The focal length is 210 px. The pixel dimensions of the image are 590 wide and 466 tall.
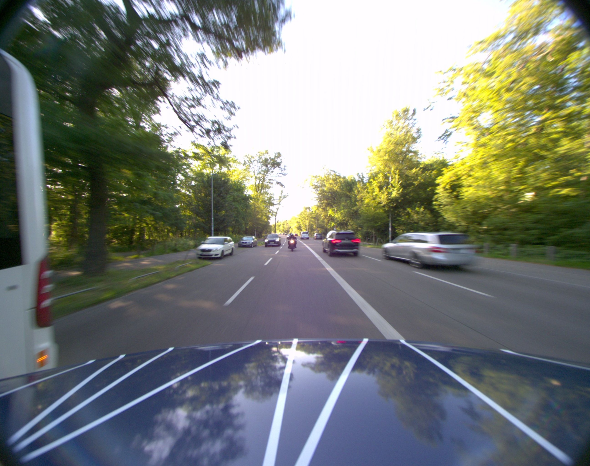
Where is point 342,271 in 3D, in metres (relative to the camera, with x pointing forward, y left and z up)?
(8.77, -1.98, -1.51)

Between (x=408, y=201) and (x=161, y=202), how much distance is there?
2864 cm

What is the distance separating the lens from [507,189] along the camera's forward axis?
14139 mm

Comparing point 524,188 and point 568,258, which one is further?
point 524,188

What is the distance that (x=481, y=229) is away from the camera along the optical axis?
643 inches

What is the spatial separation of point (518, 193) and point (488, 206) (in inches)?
138

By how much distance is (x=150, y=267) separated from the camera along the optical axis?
10.8 m

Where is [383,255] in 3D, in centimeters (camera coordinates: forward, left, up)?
(1413, -596, -140)

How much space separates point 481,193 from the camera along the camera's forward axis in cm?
1484

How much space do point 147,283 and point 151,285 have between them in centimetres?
18

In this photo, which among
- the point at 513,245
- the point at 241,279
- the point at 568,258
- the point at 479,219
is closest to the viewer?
the point at 241,279

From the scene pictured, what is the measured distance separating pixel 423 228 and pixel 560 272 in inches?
506

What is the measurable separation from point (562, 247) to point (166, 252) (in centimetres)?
2518

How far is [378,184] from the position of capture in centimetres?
2509

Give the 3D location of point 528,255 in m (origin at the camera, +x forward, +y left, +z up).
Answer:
(10.98, -12.31, -1.08)

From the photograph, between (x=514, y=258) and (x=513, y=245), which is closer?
(x=514, y=258)

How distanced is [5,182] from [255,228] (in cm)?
5439

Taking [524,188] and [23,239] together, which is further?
[524,188]

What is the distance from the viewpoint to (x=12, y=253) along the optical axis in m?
1.36

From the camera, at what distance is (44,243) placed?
1582 mm

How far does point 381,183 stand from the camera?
83.3ft

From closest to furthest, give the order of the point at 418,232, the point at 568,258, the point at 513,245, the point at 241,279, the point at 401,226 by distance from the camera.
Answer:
the point at 241,279, the point at 568,258, the point at 513,245, the point at 418,232, the point at 401,226

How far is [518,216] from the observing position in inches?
546
